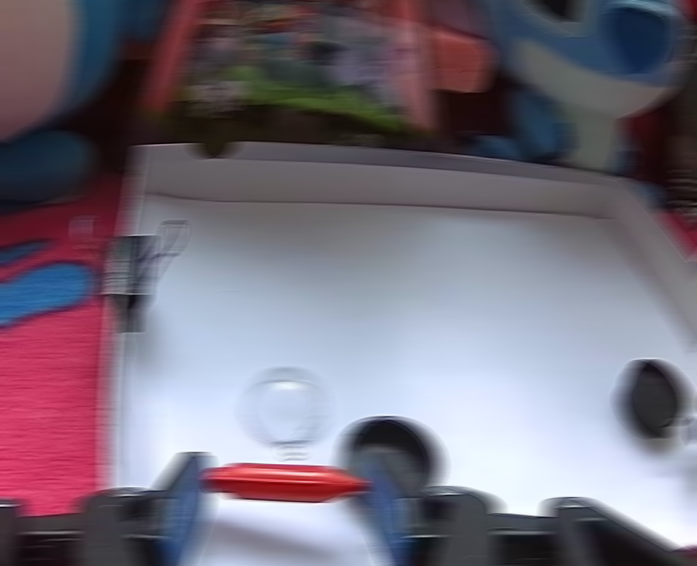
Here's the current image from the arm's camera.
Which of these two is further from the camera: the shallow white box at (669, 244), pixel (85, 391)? the shallow white box at (669, 244)
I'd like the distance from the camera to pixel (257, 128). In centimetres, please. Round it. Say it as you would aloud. thirty centimetres
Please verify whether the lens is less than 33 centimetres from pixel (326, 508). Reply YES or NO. YES
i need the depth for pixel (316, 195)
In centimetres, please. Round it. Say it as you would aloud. thirty centimetres
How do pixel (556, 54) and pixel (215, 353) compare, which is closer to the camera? pixel (215, 353)
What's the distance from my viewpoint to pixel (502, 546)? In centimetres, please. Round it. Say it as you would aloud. ten centimetres
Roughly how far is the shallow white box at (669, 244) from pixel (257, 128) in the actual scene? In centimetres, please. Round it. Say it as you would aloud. twenty-five centimetres
